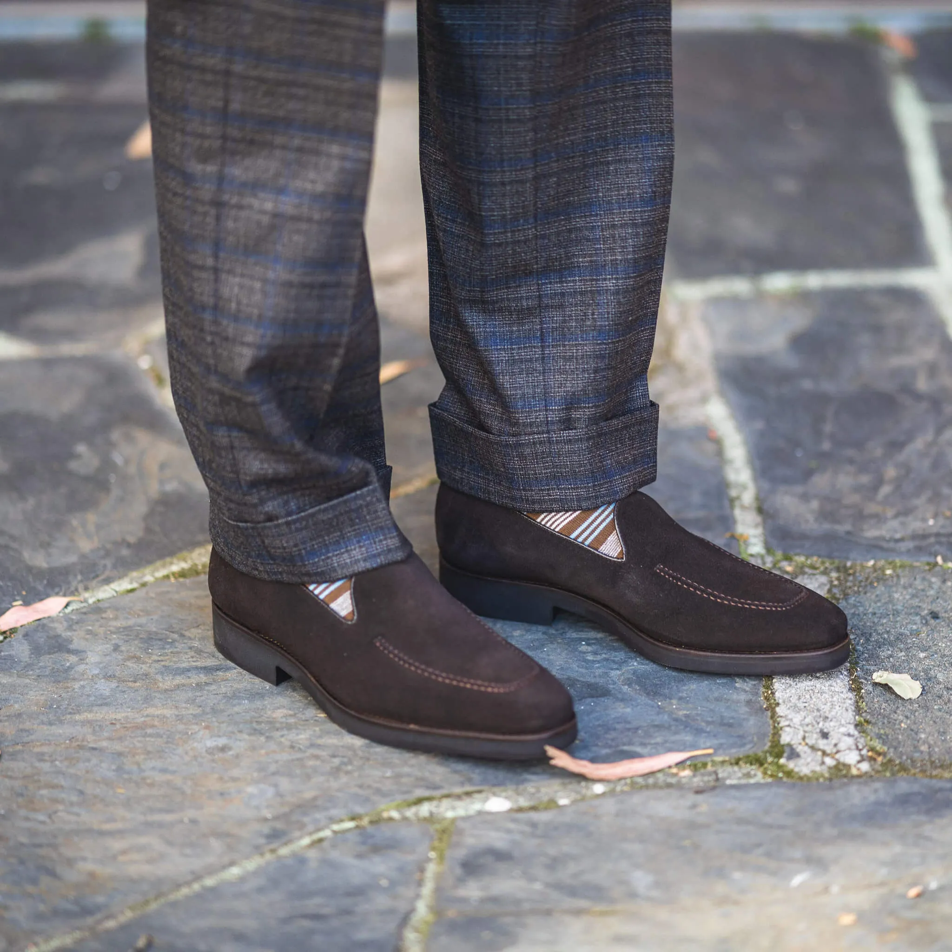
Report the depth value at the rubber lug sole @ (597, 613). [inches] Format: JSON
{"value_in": 44.4}
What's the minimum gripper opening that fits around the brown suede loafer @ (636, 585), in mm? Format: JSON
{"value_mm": 90}
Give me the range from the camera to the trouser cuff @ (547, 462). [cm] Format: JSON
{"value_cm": 110.1}
